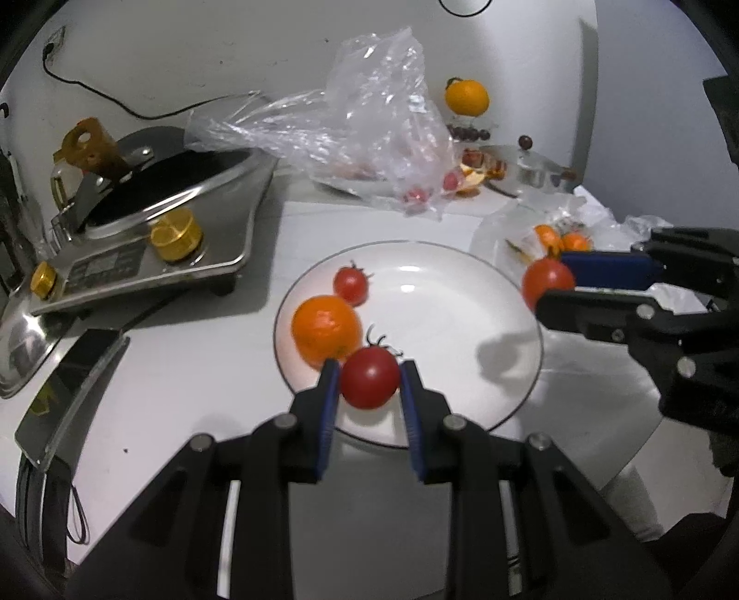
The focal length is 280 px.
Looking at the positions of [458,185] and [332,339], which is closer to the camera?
[332,339]

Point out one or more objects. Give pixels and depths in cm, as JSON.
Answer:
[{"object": "white plate", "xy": [462, 323], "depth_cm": 20.6}, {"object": "small dark red tomato", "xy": [370, 384], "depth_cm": 11.0}]

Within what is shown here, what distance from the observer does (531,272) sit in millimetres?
111

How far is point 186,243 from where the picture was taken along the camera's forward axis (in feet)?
0.554

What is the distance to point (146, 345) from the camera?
199 millimetres

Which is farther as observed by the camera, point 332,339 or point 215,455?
point 332,339

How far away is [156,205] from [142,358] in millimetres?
150

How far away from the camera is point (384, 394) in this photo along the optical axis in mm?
112

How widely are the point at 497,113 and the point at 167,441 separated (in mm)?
898

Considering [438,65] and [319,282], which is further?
[438,65]

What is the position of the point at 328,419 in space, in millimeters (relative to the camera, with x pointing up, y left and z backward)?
(-40, 13, -86)

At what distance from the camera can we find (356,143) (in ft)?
1.079

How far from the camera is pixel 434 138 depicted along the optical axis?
351 millimetres

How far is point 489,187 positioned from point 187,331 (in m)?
0.507

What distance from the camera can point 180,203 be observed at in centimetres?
22.7

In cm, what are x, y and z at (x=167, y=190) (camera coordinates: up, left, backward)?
(11.7, 21.7, -23.4)

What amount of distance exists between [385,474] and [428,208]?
320 mm

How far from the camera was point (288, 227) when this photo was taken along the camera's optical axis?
0.344m
